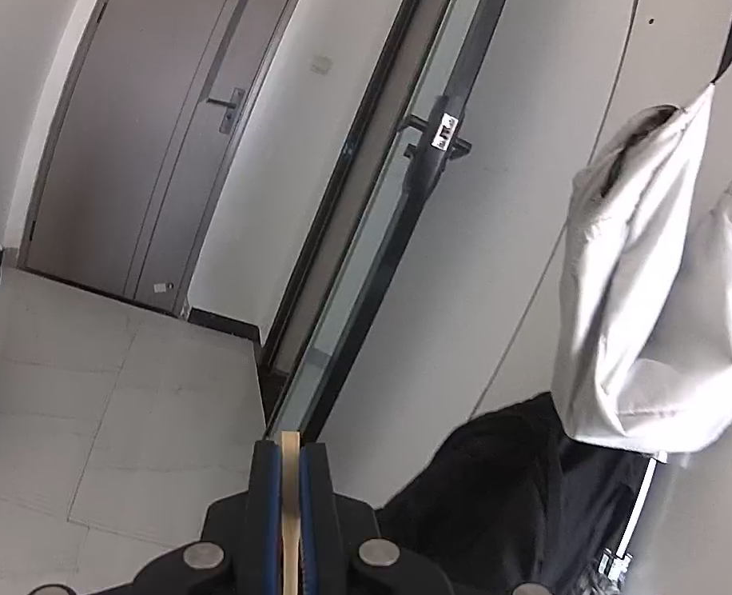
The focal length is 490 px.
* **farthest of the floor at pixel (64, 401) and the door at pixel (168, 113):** door
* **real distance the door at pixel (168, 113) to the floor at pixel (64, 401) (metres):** 1.4
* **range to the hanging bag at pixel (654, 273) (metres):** 0.3
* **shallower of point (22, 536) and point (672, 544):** point (672, 544)
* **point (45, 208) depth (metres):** 1.9
